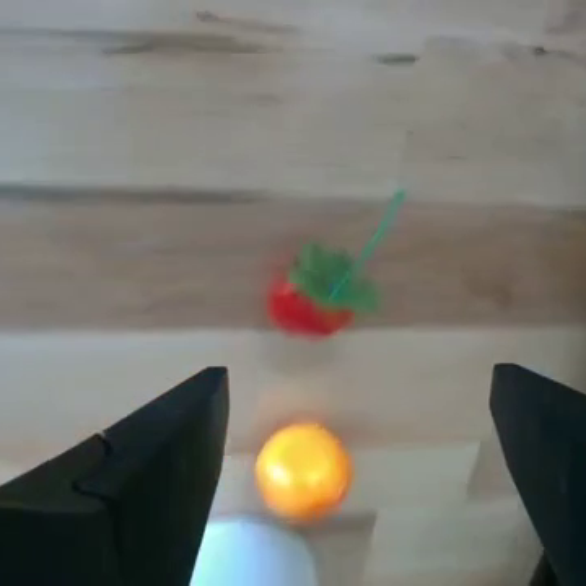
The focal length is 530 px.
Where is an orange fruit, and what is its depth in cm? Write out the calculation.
Position in the image: (303, 464)
Endpoints: (260, 493), (346, 450)
Apparent span = sqrt((346 - 260)^2 + (493 - 450)^2) = 96 px
True span: about 3.2 cm
Distance = focal length * true span / apparent span = 530 * 3.2 / 96 = 17.7 cm
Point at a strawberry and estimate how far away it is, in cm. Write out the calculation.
Position in the image: (321, 293)
Endpoints: (272, 319), (354, 269)
Apparent span = sqrt((354 - 272)^2 + (319 - 269)^2) = 96 px
True span: about 3.1 cm
Distance = focal length * true span / apparent span = 530 * 3.1 / 96 = 17.1 cm
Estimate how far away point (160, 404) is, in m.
0.085
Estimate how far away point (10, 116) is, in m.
0.132
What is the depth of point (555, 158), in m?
0.163
